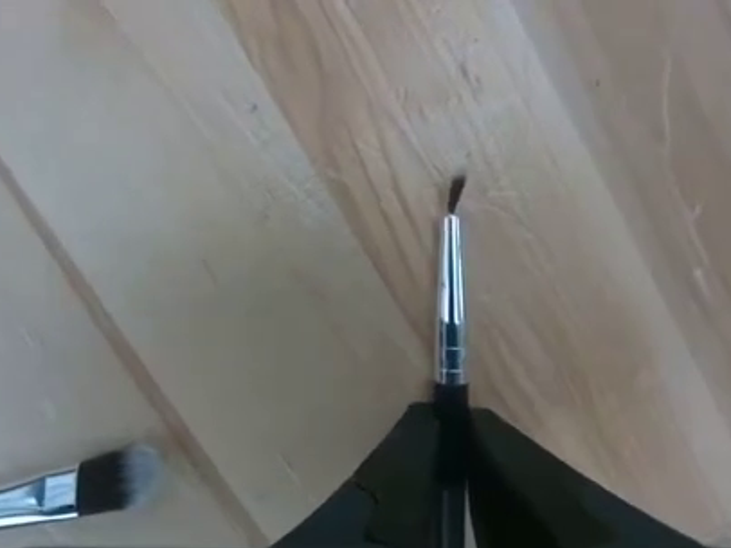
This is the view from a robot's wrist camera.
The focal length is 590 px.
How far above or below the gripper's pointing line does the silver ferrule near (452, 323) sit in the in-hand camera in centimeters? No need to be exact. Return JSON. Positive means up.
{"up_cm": 3}

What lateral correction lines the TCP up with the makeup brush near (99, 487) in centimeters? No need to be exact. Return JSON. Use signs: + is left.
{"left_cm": 5}

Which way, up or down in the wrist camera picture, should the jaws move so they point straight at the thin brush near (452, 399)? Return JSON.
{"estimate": "up"}

